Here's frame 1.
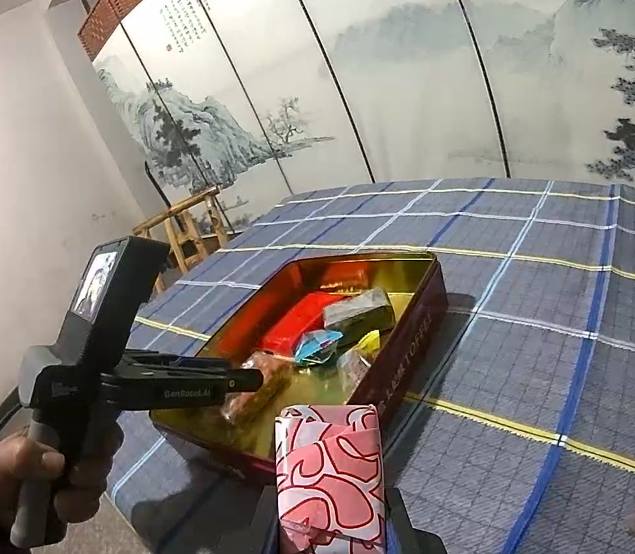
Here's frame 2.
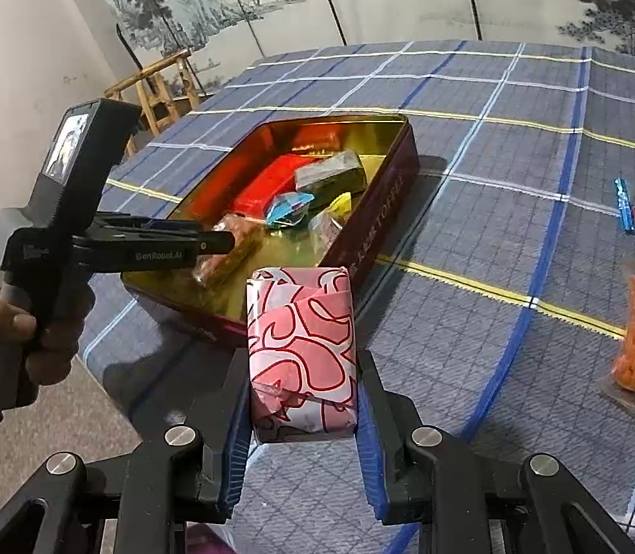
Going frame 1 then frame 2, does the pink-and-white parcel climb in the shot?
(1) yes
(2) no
1

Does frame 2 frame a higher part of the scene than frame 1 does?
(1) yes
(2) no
2

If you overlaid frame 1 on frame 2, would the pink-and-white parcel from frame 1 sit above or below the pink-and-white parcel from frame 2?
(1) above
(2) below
2

